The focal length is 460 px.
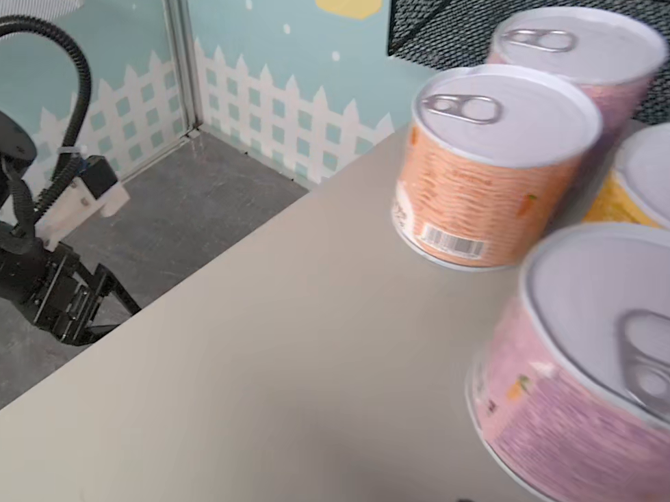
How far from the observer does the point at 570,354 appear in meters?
0.154

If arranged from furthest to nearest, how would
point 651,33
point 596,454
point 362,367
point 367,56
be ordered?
point 367,56 → point 651,33 → point 362,367 → point 596,454

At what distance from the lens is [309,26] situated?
711 mm

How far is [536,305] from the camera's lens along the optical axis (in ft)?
0.542

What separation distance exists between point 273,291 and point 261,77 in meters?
0.669

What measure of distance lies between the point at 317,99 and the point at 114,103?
0.387 m

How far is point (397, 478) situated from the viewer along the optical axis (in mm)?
182

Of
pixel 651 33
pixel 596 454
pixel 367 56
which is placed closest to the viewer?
pixel 596 454

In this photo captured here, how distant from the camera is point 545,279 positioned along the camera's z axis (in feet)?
0.566

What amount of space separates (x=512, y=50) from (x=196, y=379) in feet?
0.743

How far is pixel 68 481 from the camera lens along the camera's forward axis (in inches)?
6.34

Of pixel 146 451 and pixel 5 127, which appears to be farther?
pixel 5 127

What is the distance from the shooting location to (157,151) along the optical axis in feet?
3.143

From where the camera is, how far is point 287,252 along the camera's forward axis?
25.3 centimetres

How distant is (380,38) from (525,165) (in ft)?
1.659

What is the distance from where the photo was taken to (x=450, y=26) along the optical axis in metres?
0.404

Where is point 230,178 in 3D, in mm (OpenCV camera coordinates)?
(-201, -127, 844)

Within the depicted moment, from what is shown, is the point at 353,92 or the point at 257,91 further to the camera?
the point at 257,91

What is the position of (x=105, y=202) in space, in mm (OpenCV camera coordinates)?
(-208, -43, 384)

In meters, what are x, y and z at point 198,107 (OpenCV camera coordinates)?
(-0.299, -0.291, 0.967)

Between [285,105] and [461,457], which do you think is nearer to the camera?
[461,457]

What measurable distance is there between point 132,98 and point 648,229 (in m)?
0.870

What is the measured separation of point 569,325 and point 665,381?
0.97 inches
